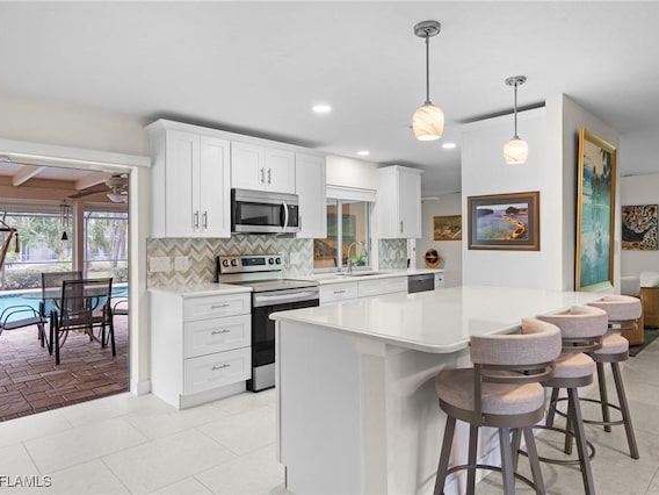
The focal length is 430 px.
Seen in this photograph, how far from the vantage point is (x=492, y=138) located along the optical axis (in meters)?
3.74

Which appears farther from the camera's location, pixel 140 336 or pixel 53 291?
pixel 53 291

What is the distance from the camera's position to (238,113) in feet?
12.0

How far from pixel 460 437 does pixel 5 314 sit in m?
4.70

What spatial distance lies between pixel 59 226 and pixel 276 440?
377 cm

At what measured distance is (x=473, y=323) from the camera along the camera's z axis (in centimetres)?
193

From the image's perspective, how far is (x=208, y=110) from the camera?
3602mm

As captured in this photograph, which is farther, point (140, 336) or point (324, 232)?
point (324, 232)

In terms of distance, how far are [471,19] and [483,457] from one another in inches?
90.0

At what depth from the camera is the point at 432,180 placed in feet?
25.2

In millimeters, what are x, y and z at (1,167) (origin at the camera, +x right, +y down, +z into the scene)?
(-2929, -711, 3965)

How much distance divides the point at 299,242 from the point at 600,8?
3.66 m

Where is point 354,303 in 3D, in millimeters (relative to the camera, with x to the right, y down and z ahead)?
(151, 337, 2588)

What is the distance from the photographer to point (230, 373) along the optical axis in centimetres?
366

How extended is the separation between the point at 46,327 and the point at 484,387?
551 cm

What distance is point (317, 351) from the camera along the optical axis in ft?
6.83

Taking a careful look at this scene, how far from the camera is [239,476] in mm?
2419

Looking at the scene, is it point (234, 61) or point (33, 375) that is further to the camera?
point (33, 375)

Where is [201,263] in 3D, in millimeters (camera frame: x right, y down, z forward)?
(-1237, 151, 4231)

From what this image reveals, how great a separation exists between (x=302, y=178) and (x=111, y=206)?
232 centimetres

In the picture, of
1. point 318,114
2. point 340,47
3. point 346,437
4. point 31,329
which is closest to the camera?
point 346,437

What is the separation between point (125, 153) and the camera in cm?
373

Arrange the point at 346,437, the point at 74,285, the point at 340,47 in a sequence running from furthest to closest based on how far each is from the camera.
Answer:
1. the point at 74,285
2. the point at 340,47
3. the point at 346,437
